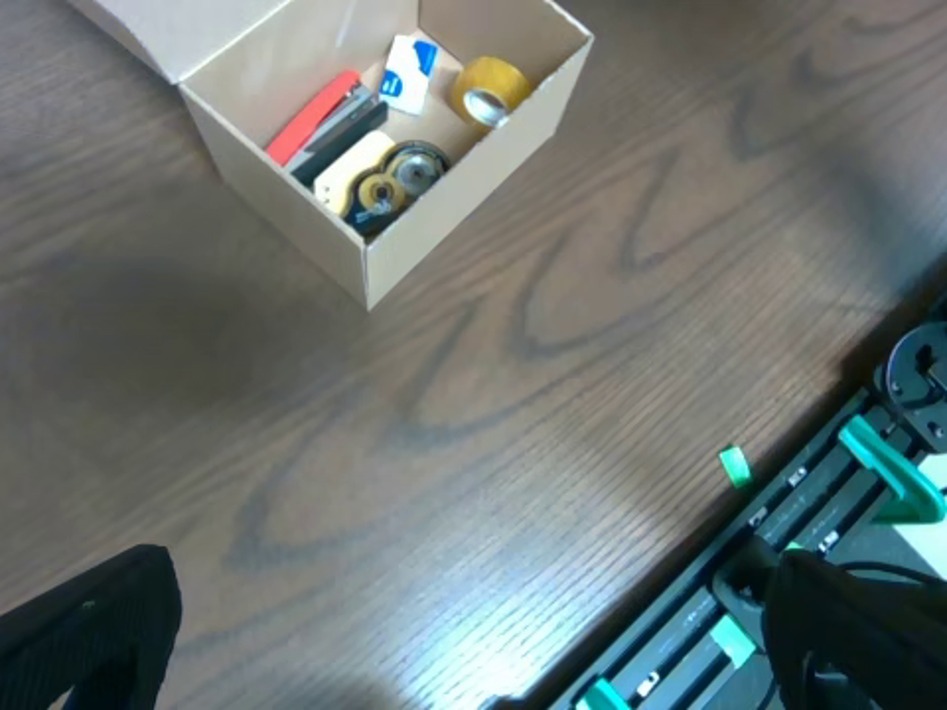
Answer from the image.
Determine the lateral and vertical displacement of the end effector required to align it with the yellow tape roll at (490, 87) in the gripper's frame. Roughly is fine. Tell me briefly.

It's 1 centimetre to the right and 5 centimetres up.

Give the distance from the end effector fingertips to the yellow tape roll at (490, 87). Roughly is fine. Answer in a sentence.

Measured from the fingertips, the yellow tape roll at (490, 87) is 38 centimetres away.

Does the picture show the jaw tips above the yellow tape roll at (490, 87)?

No.

